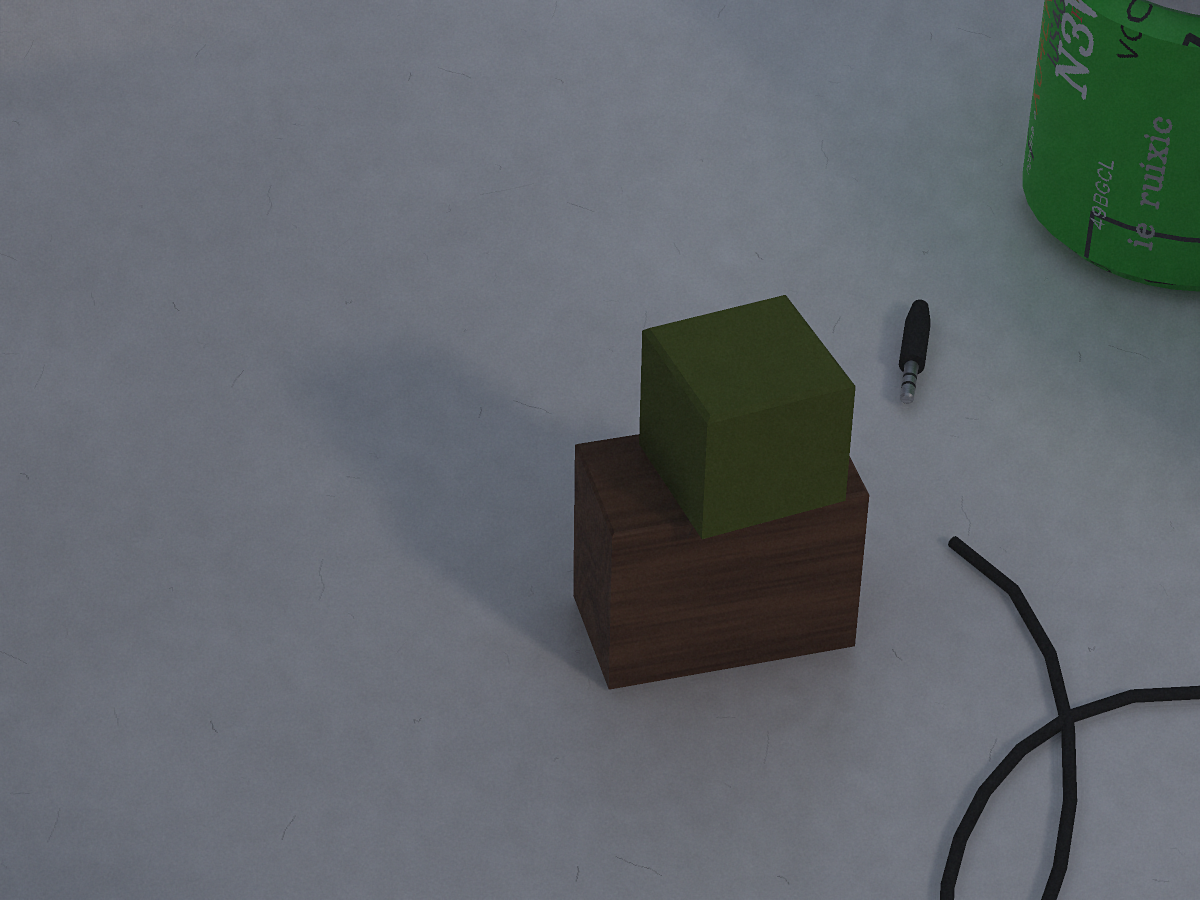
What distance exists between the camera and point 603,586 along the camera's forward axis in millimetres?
643

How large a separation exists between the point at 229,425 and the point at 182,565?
0.168 ft

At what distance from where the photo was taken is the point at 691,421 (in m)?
0.61

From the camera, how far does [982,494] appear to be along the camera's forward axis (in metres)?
0.71

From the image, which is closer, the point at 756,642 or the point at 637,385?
the point at 756,642

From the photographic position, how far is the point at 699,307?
0.76m

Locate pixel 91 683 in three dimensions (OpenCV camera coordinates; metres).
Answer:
(-0.112, 0.051, 0.655)

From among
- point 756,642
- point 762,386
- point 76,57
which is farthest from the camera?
point 76,57

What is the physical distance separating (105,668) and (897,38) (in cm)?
32.9

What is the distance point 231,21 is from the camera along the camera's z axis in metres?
0.86

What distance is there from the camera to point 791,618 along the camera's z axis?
655 millimetres

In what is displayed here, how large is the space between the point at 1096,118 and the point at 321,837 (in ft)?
0.91

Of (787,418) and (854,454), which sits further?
(854,454)

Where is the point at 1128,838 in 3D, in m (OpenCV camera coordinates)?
(0.111, 0.082, 0.624)

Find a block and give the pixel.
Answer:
(745, 415)

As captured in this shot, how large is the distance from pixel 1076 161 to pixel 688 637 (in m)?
0.19

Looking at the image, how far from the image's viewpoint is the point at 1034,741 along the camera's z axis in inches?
25.25

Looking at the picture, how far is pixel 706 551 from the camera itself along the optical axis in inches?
25.02
